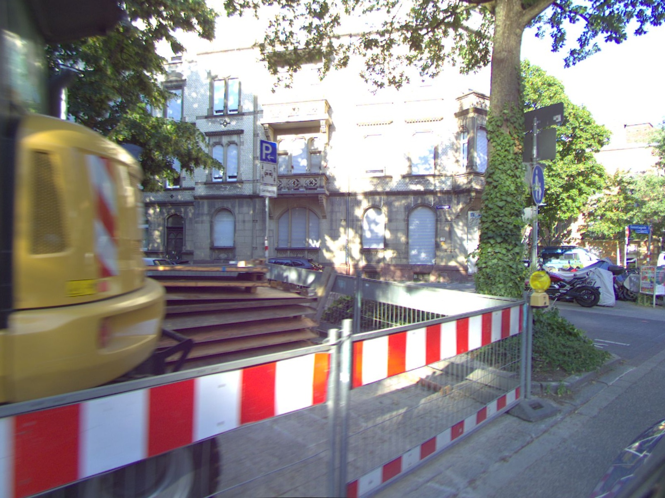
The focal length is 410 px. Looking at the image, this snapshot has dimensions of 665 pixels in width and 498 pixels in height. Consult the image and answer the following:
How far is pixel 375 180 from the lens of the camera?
2154cm

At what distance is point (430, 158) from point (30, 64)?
20904mm

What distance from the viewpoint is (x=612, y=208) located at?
144ft

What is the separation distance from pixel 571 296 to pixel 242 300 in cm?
1174

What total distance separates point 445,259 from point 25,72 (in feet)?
67.3

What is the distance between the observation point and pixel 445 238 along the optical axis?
68.5 ft

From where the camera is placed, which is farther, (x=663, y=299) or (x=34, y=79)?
(x=663, y=299)

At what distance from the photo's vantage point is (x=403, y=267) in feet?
69.5

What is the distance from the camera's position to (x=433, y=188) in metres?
20.9

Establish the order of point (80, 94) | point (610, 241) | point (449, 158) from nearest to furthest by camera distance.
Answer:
point (80, 94)
point (449, 158)
point (610, 241)

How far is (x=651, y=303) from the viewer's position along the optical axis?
1371 cm

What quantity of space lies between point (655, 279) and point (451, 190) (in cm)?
905

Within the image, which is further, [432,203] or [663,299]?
[432,203]

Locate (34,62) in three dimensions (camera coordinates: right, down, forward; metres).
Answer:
(-1.27, -0.76, 1.67)

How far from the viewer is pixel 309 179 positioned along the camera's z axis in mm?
21089

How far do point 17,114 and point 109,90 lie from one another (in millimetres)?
669

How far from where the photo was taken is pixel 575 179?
2980 centimetres

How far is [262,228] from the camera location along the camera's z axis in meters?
22.6

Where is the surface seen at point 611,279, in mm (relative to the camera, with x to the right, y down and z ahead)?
(8600, 920, 13334)

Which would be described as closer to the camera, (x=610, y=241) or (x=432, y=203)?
(x=432, y=203)

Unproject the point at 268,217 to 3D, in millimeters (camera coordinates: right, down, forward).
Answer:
(-3549, -1658, 22520)

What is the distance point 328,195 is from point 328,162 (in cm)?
170

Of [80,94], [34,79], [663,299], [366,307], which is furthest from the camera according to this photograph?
[663,299]
